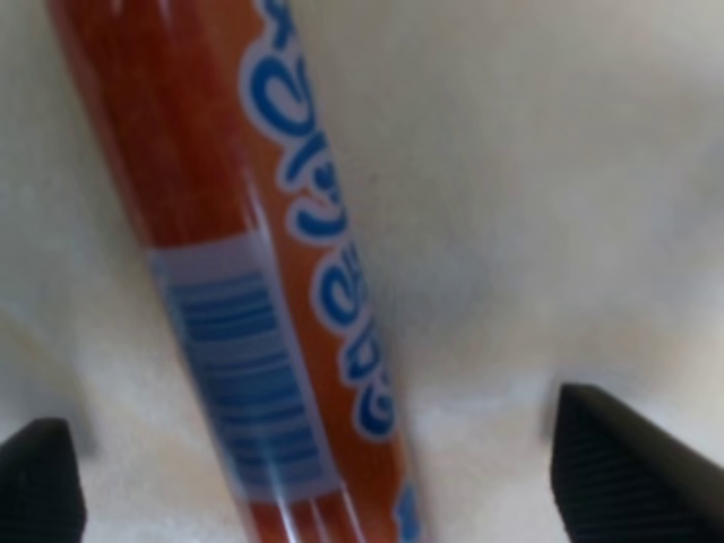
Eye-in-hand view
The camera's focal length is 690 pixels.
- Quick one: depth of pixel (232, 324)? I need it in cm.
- 8.7 centimetres
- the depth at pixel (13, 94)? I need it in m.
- 0.101 metres
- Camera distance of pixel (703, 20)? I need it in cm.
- 10.1 centimetres
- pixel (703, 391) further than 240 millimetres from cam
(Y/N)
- N
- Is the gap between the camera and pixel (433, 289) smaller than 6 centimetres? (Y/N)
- N
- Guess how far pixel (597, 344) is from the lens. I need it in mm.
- 120 millimetres
